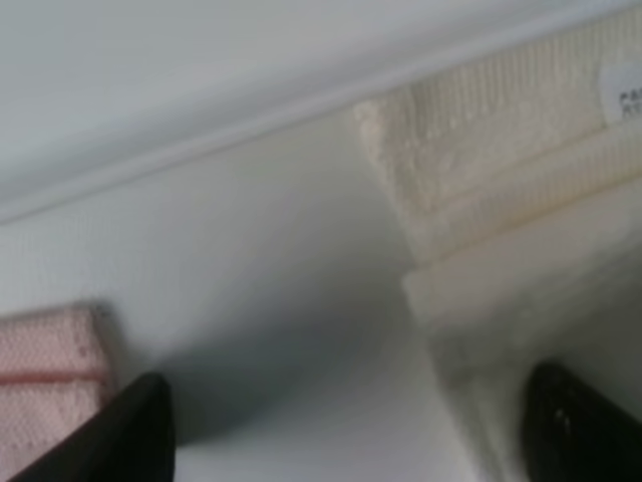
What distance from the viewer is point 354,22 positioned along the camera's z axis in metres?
0.100

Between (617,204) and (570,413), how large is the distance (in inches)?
1.59

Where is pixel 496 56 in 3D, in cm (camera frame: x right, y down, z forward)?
(3.0, -3.1, 10.4)

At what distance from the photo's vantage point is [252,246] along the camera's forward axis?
11.1 cm

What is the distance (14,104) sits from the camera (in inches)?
3.90

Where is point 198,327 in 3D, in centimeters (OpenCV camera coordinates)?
(-2.3, 1.7, 11.5)

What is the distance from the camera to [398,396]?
0.123m

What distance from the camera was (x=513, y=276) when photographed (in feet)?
0.373

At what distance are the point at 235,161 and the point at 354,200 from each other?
0.88 inches

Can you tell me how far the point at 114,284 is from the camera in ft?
0.363

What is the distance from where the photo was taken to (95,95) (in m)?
0.100

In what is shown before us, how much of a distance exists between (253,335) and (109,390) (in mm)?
29

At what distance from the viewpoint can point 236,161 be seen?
10.6cm

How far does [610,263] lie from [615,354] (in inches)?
0.78

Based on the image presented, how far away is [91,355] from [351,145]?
0.203 ft

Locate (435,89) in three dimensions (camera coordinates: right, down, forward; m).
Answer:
(0.020, -0.025, 0.105)

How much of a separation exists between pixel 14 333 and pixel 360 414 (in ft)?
0.220

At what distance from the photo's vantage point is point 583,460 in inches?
3.64
